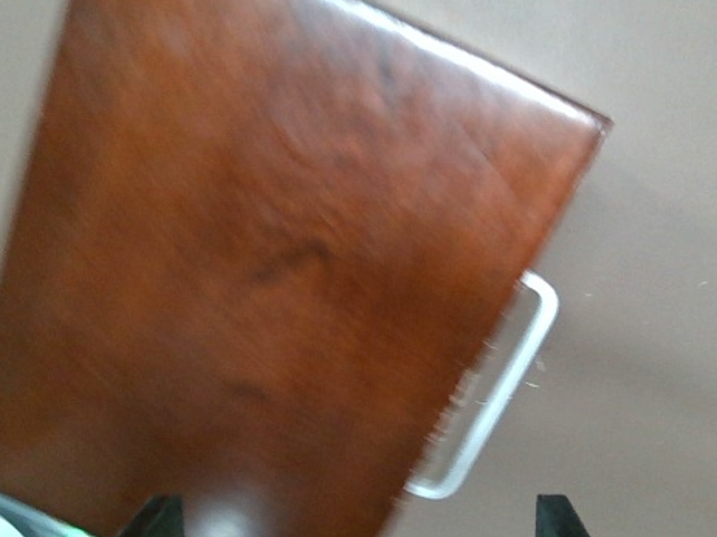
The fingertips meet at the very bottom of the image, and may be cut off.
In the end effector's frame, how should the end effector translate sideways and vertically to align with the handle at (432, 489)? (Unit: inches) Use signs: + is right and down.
1.7, 6.4
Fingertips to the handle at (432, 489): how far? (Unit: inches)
16.6
